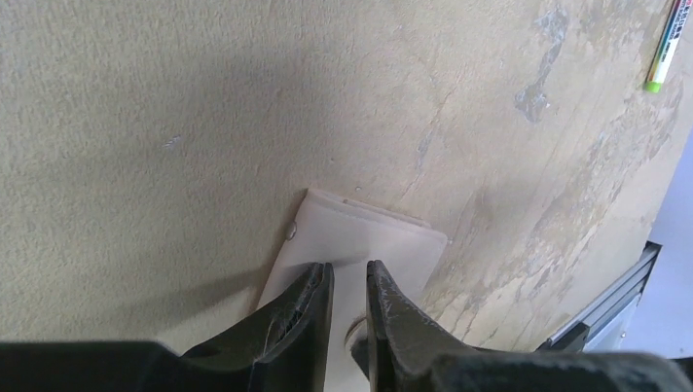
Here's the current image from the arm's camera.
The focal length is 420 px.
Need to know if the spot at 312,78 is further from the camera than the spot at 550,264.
nope

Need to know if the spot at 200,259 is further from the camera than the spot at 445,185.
nope

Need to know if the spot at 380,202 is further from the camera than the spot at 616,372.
yep

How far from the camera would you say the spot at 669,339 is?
The camera's distance to the spot at 669,339 comes out to 54.6 cm.

